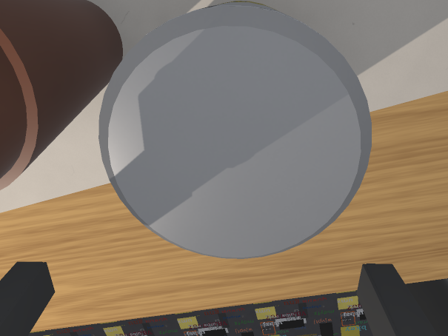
Give me the side offset to point (14, 120), measured from the fingertips. Answer: 86 millimeters left
Is the cup left or right of the robot hand? Answer: left
Point (412, 124) — left of the gripper or not? Return a boolean. Answer: false
